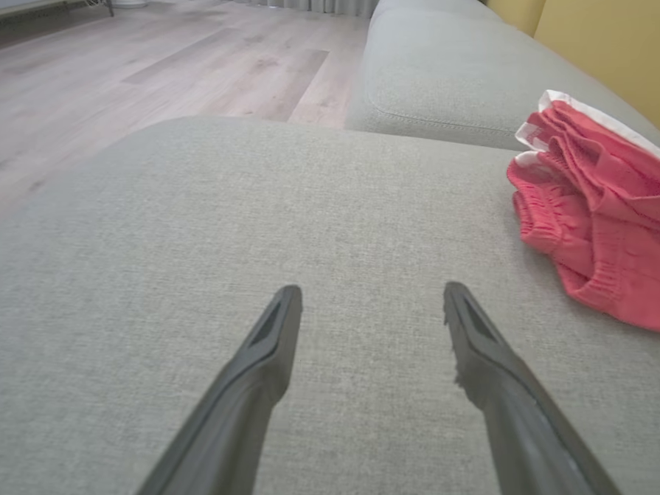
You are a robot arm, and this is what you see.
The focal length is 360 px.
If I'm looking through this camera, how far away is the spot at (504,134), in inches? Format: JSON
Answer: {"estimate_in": 20.8}
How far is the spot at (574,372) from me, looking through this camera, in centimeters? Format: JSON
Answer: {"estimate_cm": 16.1}
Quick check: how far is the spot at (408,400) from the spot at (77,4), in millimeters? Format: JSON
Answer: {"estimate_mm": 3466}
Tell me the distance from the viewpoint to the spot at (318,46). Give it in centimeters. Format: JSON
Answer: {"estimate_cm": 226.6}
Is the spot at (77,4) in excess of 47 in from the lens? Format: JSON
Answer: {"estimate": true}
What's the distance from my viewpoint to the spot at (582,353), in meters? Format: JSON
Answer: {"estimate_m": 0.168}
